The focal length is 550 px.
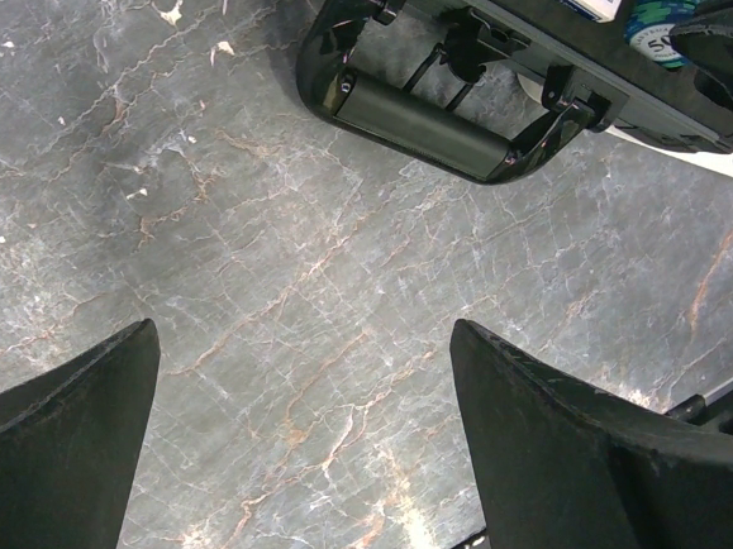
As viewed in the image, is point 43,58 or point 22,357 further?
point 22,357

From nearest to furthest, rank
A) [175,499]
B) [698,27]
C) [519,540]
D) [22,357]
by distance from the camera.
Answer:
[519,540], [698,27], [22,357], [175,499]

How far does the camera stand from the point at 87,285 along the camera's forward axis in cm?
23.1

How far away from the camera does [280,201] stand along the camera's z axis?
259 millimetres

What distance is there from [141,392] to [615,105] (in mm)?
242

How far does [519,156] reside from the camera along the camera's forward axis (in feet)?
0.907

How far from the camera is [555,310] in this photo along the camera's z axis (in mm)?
351

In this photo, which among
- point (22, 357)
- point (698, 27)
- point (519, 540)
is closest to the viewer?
point (519, 540)

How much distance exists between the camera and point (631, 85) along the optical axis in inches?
10.27

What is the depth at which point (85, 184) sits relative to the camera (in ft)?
0.724

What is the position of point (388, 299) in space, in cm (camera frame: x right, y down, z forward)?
(1.1, 1.3, 29.9)

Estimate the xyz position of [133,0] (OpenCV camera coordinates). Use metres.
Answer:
(-0.095, -0.112, 0.211)

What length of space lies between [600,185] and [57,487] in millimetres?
331

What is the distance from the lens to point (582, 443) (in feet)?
0.267

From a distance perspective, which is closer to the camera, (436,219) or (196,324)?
(196,324)

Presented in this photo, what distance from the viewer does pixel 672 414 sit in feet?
1.397

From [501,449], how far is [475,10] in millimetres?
177

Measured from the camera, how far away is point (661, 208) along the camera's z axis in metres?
0.366

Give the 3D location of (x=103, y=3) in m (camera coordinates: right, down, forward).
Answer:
(-0.106, -0.109, 0.207)

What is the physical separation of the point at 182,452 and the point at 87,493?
18.6cm

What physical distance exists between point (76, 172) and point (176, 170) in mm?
41

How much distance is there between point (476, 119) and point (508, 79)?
1.08 inches

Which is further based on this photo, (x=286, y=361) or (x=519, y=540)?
(x=286, y=361)
